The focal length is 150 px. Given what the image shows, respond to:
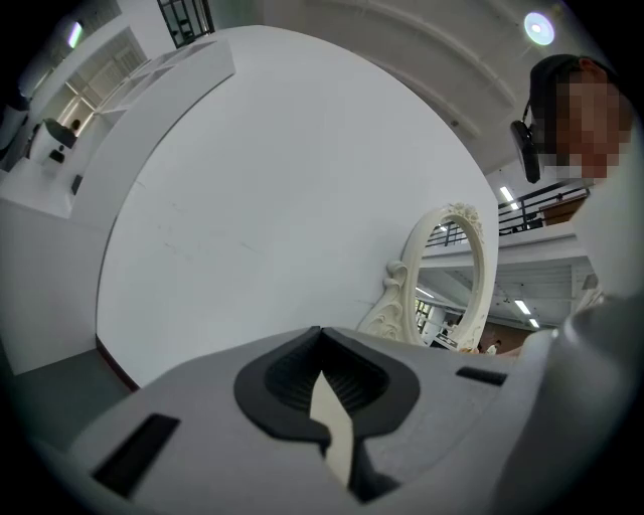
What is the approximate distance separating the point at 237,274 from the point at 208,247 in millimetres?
136

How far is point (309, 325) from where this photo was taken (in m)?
0.452

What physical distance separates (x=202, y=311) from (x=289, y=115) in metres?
0.841

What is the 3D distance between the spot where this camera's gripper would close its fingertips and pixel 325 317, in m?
0.382

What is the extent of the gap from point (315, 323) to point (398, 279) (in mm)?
310

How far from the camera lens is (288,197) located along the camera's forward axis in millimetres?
479

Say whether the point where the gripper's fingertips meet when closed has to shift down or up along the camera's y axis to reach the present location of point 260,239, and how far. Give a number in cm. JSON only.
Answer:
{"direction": "up", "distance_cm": 10.1}

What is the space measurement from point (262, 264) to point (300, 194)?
0.851ft

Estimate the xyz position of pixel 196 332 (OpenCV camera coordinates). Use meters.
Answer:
(-0.426, 0.263, 0.392)

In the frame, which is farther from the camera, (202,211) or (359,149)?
(359,149)

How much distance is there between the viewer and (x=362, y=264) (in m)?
0.498

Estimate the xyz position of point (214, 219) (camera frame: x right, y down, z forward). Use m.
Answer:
(-0.360, -0.118, 0.438)

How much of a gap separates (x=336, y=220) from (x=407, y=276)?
29.9cm

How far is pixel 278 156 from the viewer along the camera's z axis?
1.602 ft

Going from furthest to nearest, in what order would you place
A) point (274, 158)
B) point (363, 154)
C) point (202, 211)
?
point (363, 154)
point (274, 158)
point (202, 211)

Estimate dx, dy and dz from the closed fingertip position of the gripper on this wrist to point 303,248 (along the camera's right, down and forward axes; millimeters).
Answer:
(-68, -72, 362)

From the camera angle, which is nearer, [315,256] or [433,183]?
[315,256]

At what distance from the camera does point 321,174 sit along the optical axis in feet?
1.655

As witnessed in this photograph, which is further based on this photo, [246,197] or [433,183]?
[433,183]

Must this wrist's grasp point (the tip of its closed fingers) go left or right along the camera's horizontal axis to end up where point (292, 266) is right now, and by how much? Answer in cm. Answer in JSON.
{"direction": "left", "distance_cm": 10.2}

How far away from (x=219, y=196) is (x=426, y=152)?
96.9 centimetres

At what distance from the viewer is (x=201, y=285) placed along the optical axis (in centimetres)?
41.3

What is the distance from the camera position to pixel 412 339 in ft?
1.468

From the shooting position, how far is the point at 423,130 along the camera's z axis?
637 mm

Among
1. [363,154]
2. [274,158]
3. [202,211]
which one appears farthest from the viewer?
[363,154]

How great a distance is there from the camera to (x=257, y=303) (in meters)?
0.435

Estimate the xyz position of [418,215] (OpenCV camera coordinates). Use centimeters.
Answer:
(39.3, -16.2, 55.5)
